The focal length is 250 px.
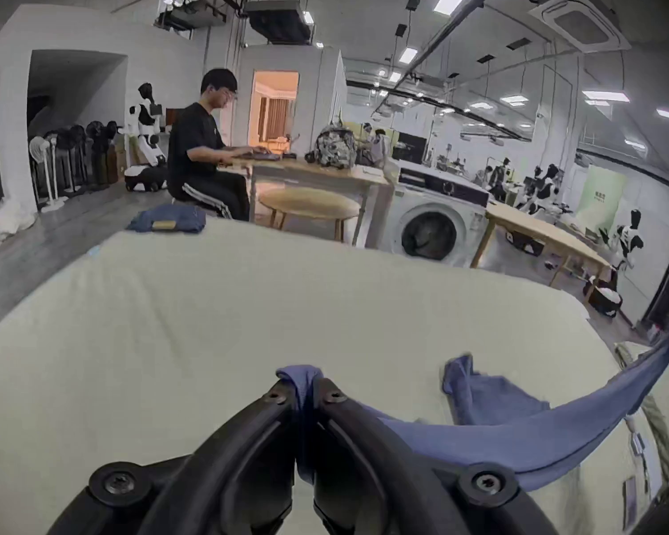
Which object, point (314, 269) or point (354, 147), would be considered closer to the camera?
point (314, 269)

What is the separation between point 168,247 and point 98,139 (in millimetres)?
4235

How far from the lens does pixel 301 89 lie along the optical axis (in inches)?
197.06

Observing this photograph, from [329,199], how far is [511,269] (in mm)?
2878

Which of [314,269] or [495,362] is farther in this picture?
[314,269]

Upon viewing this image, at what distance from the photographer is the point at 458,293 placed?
2.572 ft

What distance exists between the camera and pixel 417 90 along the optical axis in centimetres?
661.6

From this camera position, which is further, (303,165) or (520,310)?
(303,165)

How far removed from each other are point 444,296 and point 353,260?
318mm

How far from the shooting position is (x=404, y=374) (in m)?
0.464

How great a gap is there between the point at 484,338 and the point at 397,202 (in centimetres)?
94.1

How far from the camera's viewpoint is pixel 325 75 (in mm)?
4854

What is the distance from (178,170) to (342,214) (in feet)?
3.551

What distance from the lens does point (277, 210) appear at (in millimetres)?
1556

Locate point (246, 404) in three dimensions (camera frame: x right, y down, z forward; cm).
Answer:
(-12.9, 21.1, 33.6)

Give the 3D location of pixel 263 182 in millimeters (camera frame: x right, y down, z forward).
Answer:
(-473, -580, 1608)

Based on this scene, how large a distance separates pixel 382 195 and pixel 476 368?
1177mm

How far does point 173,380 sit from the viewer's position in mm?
325

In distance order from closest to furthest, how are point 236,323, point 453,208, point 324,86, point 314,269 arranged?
point 236,323 → point 314,269 → point 453,208 → point 324,86

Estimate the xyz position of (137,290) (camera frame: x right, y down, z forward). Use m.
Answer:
(-0.448, 0.054, 0.461)

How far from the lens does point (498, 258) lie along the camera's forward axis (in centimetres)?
333.2

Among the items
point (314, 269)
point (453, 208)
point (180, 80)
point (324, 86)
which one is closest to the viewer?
point (314, 269)

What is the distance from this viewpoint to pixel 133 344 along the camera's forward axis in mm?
347
